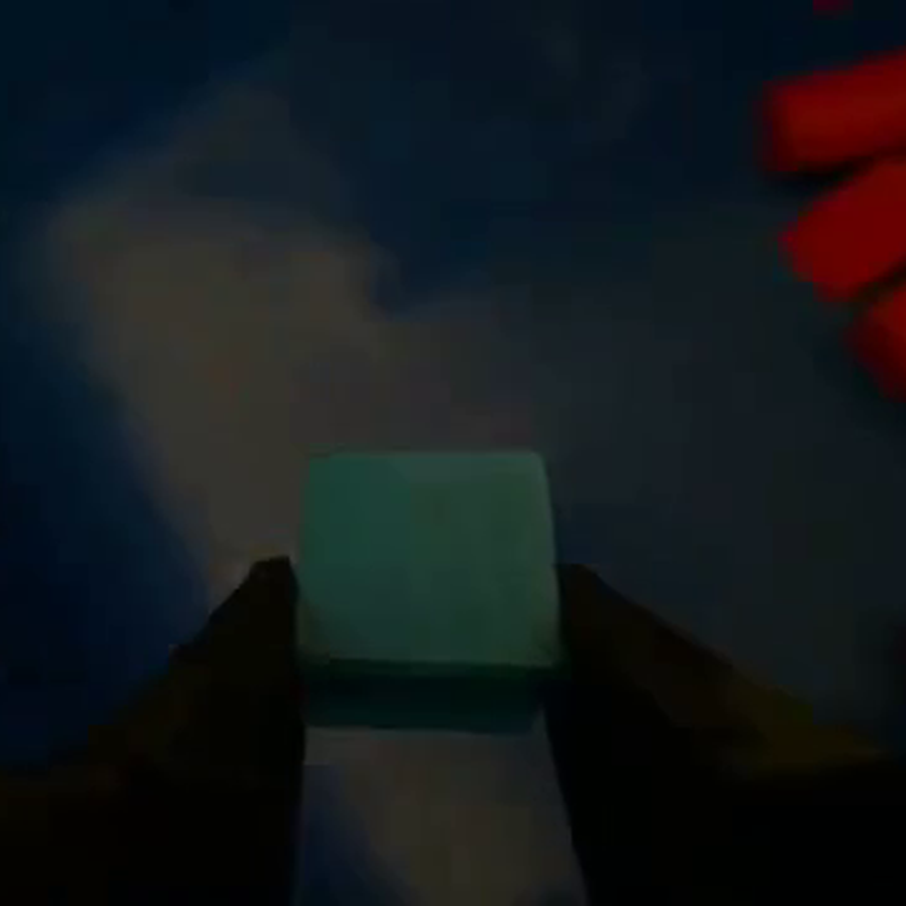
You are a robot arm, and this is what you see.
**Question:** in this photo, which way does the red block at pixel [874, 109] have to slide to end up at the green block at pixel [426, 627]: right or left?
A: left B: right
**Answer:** A

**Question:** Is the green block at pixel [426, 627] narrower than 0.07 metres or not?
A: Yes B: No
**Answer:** A

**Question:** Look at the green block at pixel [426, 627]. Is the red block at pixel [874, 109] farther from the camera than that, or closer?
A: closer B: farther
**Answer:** B

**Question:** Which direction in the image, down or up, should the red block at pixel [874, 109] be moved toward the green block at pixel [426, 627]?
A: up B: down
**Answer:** B

